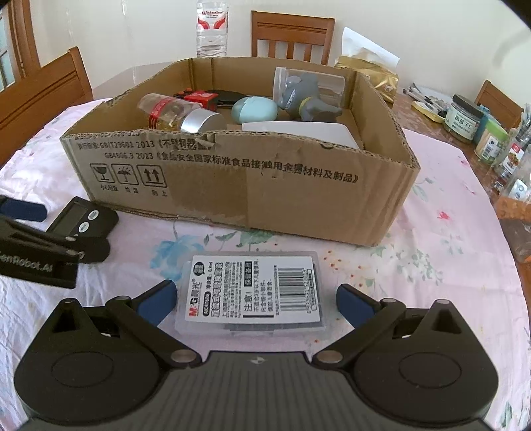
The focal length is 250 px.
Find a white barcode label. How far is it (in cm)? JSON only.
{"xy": [229, 289], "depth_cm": 14.1}
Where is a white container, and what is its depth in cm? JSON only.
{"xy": [331, 86], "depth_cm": 26.2}
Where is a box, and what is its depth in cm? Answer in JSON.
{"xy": [259, 180], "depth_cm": 13.8}
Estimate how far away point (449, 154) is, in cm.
27.9
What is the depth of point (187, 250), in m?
0.168
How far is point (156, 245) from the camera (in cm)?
17.0
